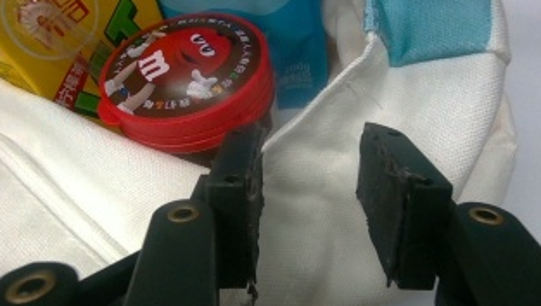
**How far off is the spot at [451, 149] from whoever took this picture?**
0.107 meters

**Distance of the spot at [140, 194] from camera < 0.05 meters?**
No

